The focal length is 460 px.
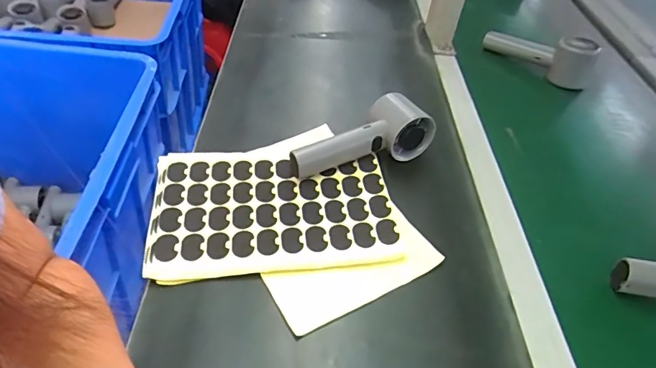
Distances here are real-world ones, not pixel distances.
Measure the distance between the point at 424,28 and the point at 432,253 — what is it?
0.482 metres

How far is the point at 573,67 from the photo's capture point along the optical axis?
662 mm

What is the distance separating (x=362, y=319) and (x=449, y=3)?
520 millimetres

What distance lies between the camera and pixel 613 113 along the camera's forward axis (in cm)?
69.3

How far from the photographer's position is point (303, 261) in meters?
0.401

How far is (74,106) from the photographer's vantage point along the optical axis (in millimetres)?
830

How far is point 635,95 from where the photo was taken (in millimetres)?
660

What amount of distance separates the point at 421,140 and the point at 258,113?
208 millimetres

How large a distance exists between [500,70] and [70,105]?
2.485 feet

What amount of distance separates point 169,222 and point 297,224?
120mm

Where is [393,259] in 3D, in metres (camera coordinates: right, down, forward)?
(0.058, 0.068, 0.408)

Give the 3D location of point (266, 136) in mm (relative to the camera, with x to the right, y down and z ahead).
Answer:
(-74, -57, 548)

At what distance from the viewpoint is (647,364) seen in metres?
0.376

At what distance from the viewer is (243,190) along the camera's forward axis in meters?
0.460

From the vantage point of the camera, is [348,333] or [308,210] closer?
[348,333]

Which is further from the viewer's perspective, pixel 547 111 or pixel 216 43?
pixel 216 43

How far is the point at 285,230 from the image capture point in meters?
0.424

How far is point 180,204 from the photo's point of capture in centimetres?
43.8

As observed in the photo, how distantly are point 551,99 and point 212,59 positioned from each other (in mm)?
1025

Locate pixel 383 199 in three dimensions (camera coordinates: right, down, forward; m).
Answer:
(0.055, 0.015, 0.455)

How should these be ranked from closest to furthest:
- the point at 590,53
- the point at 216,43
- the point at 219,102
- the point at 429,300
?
the point at 429,300 → the point at 219,102 → the point at 590,53 → the point at 216,43

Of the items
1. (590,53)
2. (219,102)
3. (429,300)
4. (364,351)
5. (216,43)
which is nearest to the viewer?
(364,351)
